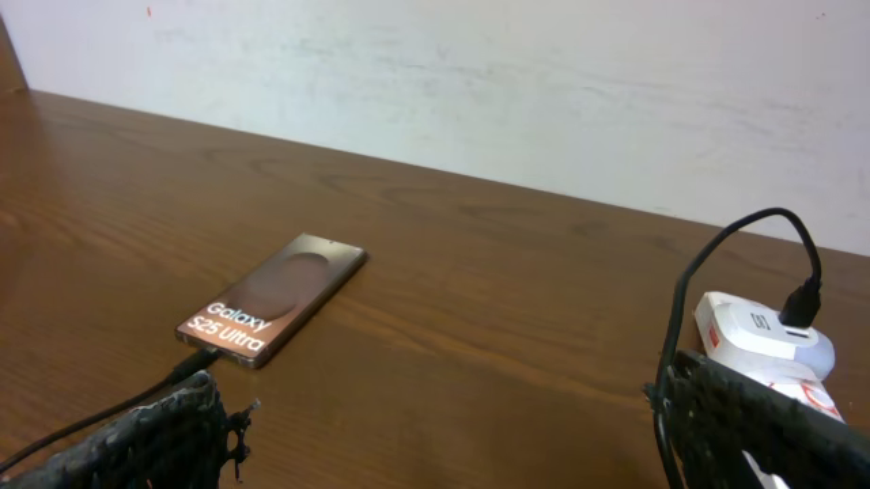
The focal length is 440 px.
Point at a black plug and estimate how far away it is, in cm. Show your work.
Position in the image: (802, 306)
Edge pixels: (791, 327), (814, 280)
Apparent span = √((814 - 791)² + (327 - 280)²) = 52 px
True span ≈ 3.4 cm
Depth = focal length · true span / apparent span = 440 · 3.4 / 52 = 28.8 cm
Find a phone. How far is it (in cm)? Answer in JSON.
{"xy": [246, 323], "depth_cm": 33.3}
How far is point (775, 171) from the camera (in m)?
0.514
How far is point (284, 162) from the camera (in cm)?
61.6
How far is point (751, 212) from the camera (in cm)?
54.4
